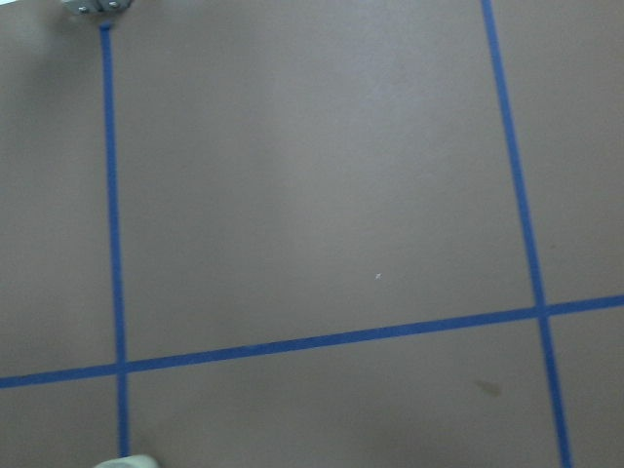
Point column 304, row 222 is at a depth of 43.8 cm.
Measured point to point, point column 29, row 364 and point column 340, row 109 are 39.2 cm apart.
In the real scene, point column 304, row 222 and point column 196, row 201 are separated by 11.0 cm, point to point.
